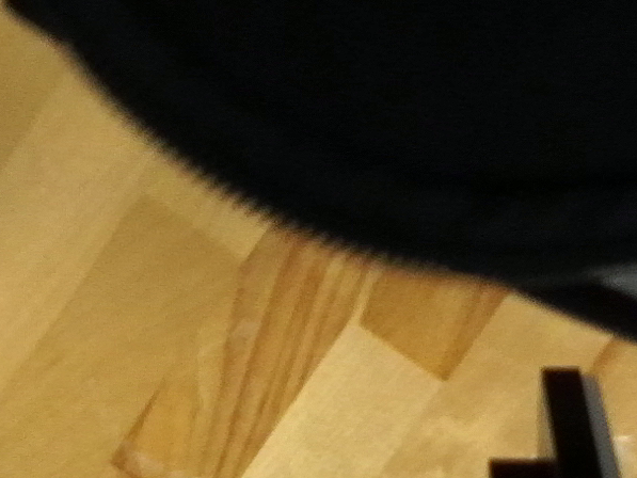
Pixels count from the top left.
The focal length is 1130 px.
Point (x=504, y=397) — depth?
0.268 m

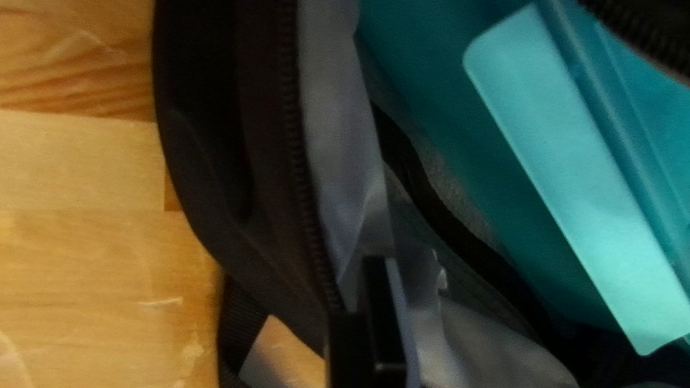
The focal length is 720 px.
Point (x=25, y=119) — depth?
0.196 m

